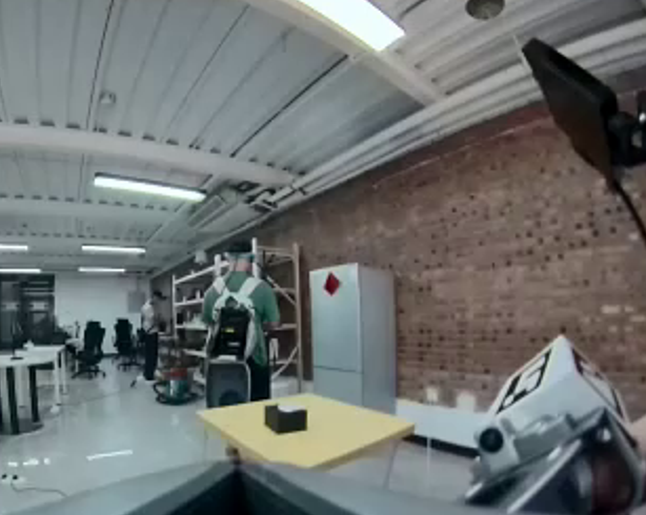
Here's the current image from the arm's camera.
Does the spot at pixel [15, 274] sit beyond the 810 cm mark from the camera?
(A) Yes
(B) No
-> B
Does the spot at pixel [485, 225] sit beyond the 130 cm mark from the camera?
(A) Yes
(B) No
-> A
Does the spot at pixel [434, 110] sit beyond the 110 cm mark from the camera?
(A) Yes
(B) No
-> A
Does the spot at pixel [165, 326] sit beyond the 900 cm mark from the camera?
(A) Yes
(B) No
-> B
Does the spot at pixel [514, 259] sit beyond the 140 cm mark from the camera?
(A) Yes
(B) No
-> A
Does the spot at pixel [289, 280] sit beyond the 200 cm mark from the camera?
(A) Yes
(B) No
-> A
